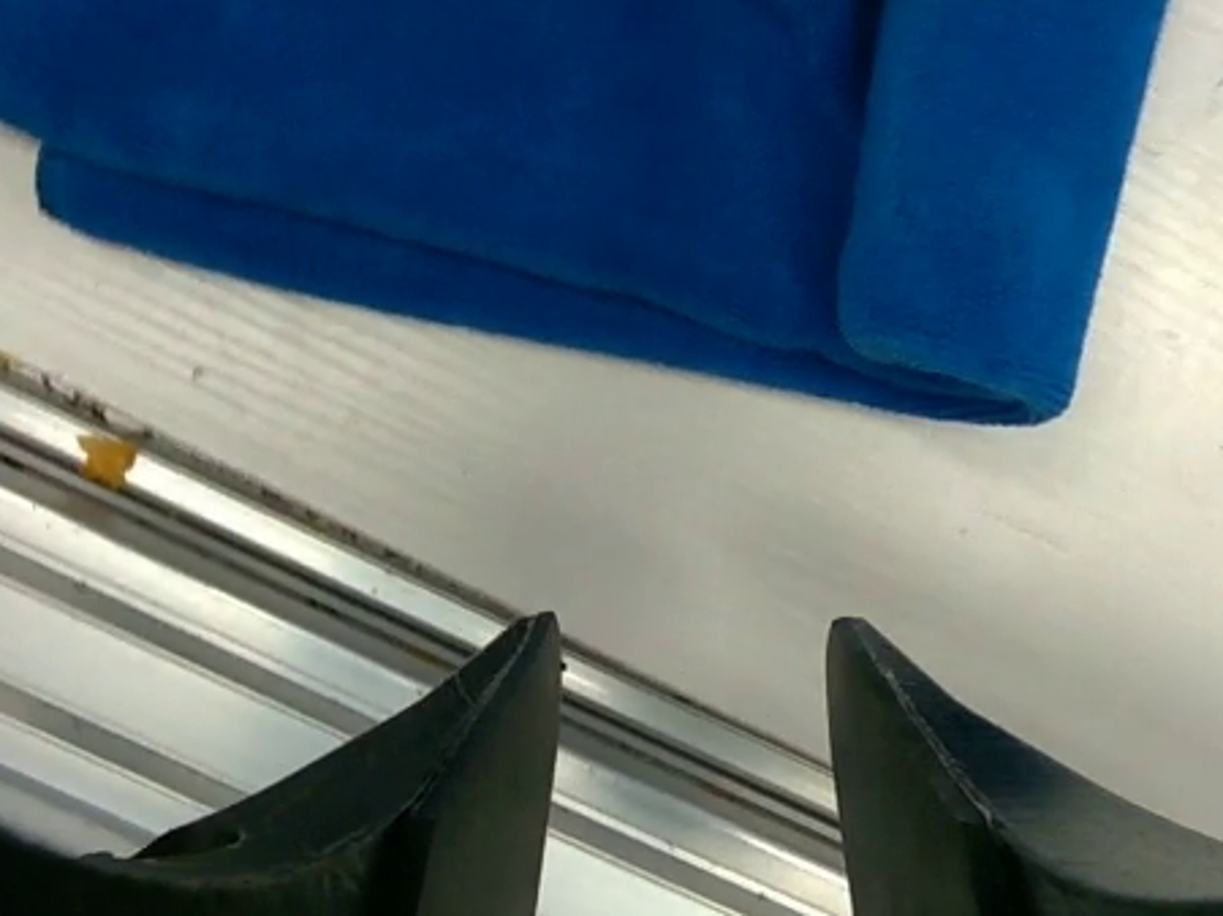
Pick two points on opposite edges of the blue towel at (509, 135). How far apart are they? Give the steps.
Physical size ≈ 19.2 cm
Edges: (39, 135), (1129, 135)
Size in the image = 1129 − 39 = 1090 px
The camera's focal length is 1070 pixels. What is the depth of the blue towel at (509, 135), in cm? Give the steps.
Depth = focal length × physical size / size in the image = 1070 × 19.2 / 1090 = 18.8 cm
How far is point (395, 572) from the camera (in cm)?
22.7
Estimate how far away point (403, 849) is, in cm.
7.6
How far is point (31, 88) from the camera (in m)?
0.190
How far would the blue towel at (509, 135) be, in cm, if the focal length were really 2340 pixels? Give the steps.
Depth = focal length × physical size / size in the image = 2340 × 19.2 / 1090 = 41.2 cm
